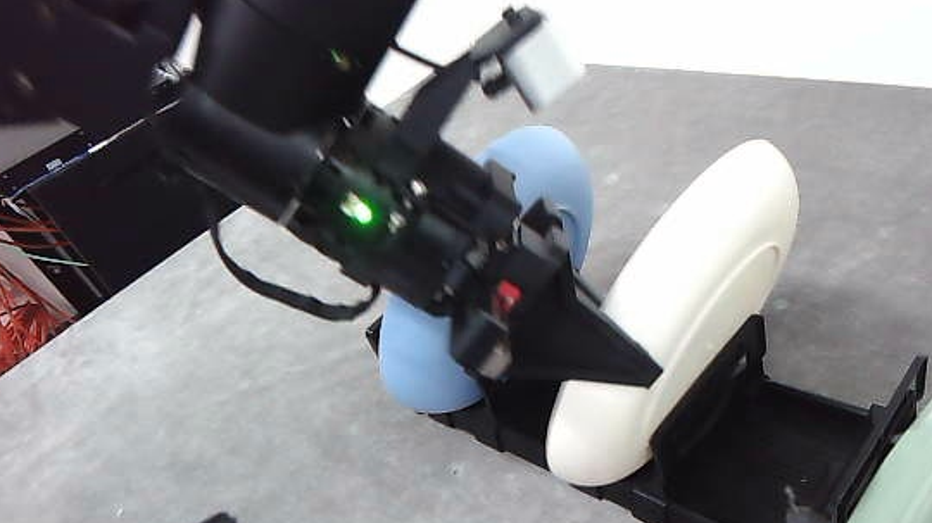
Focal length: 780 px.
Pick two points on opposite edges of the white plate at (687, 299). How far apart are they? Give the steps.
True size ≈ 18.9 cm
Opposite edges: (553, 474), (788, 160)
Apparent size = √((788 − 553)² + (474 − 160)²) = 392 px
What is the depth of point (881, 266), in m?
0.54
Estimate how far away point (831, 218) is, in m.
0.60
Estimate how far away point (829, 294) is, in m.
0.54
